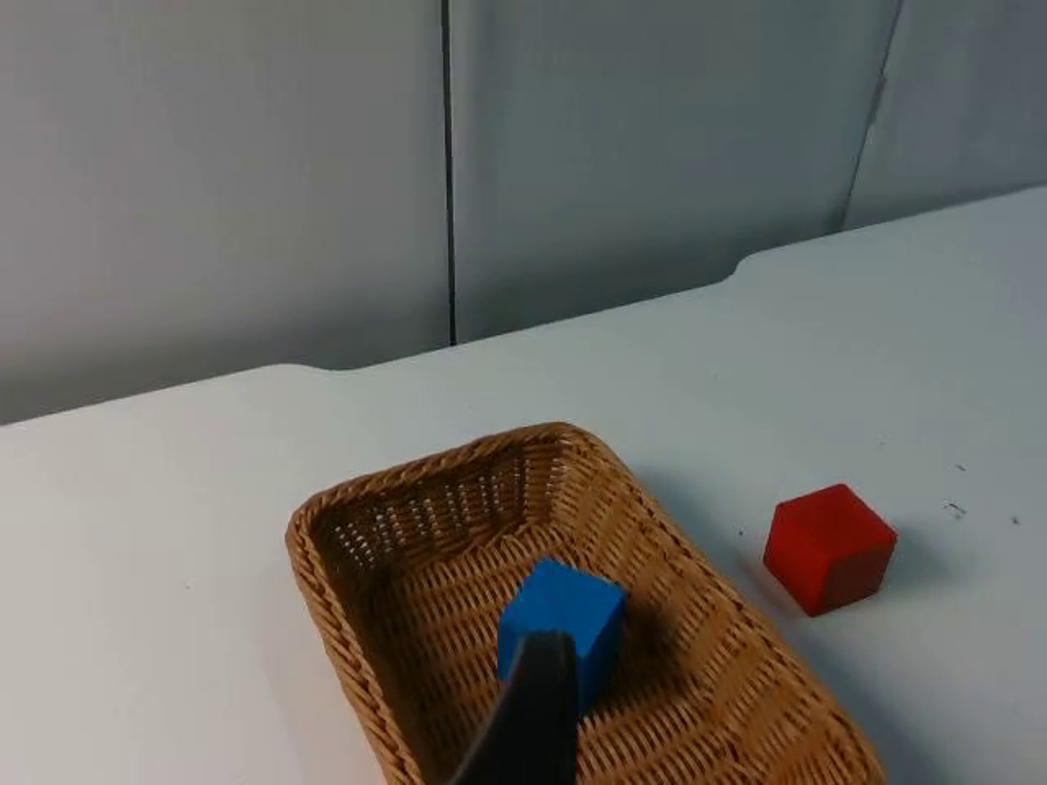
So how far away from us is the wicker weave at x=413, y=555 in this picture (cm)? 60.4 cm
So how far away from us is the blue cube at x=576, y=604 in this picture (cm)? 51.3 cm
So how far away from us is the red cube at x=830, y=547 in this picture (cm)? 56.7 cm
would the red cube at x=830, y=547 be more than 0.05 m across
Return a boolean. True
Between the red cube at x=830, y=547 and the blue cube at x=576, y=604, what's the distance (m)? 0.157 m
